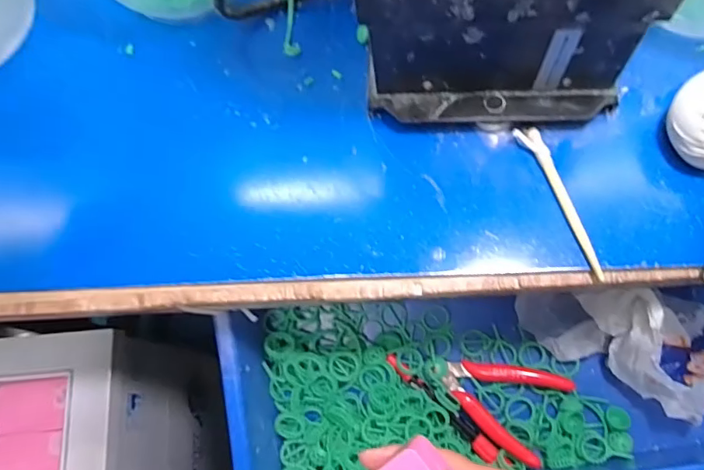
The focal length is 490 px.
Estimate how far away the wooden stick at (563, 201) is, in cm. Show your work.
Edge pixels: (518, 129), (605, 279)
Physical span ~ 10.7 cm
Apparent span = sqrt((605 - 518)**2 + (279 - 129)**2) = 173 px
Distance = focal length * physical span / apparent span = 490 * 10.7 / 173 = 30.3 cm
